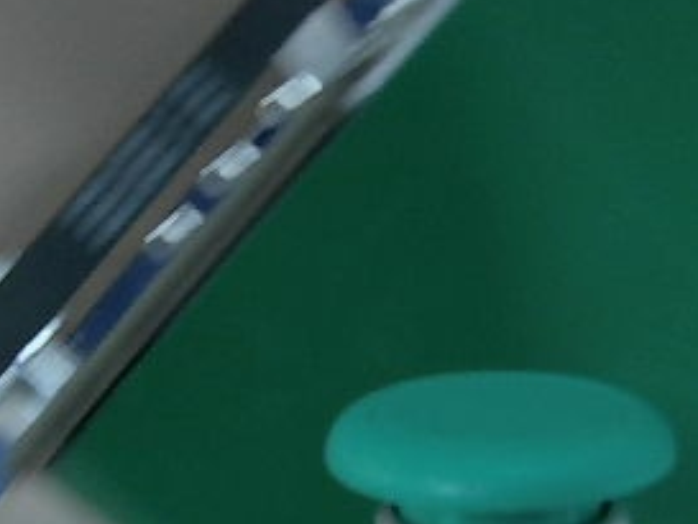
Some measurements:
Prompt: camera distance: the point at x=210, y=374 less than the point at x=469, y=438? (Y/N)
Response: N

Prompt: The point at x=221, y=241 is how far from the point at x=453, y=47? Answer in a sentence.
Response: The straight-line distance between the point at x=453, y=47 and the point at x=221, y=241 is 5.0 centimetres.

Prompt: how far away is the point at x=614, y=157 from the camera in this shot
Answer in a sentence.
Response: The camera depth at the point at x=614, y=157 is 20.2 centimetres.

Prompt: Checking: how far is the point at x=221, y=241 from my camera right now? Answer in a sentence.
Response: In this image, the depth of the point at x=221, y=241 is roughly 19.8 centimetres.

